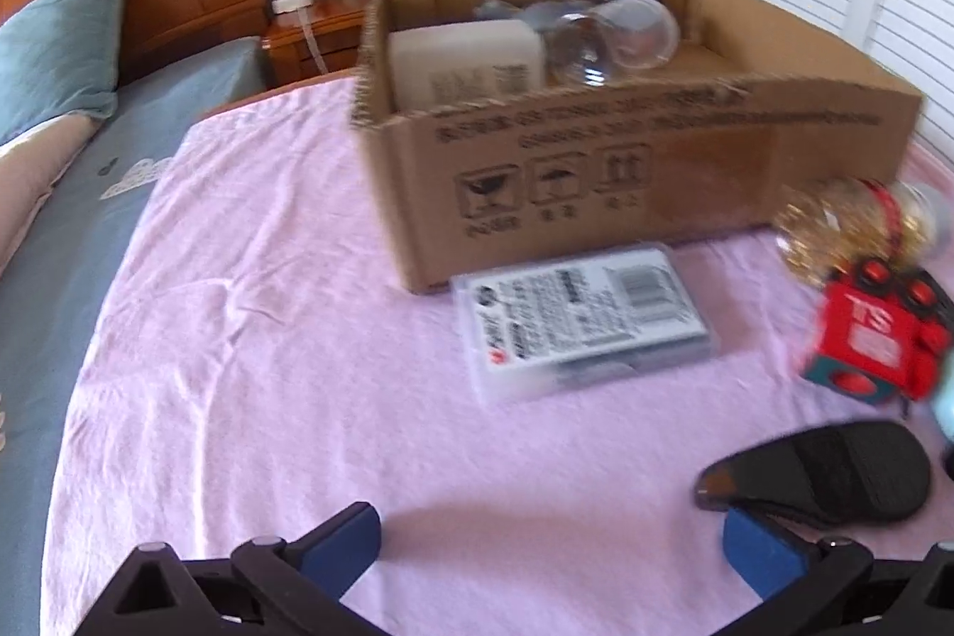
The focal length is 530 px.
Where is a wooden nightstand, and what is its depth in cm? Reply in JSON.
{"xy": [335, 15], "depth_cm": 67.0}
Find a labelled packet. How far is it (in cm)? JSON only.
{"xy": [563, 324], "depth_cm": 18.4}
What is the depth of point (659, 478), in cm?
16.2
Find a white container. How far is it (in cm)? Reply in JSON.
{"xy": [473, 60], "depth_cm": 24.4}
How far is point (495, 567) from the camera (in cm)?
14.6
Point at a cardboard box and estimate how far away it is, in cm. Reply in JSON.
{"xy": [764, 102], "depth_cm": 16.8}
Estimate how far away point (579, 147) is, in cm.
16.8
